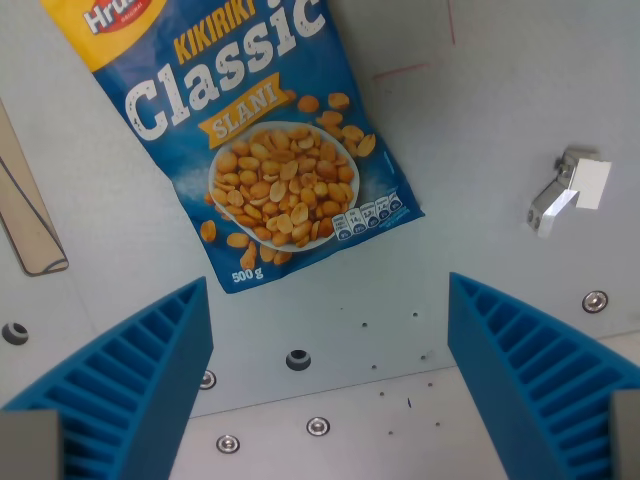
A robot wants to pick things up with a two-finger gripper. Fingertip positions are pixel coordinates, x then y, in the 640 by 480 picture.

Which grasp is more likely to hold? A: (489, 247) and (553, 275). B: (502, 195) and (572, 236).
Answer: B

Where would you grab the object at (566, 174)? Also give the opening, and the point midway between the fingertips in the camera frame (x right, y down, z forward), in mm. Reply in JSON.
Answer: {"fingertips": [[534, 178], [599, 210]], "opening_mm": 50, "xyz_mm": [155, -33, 388]}

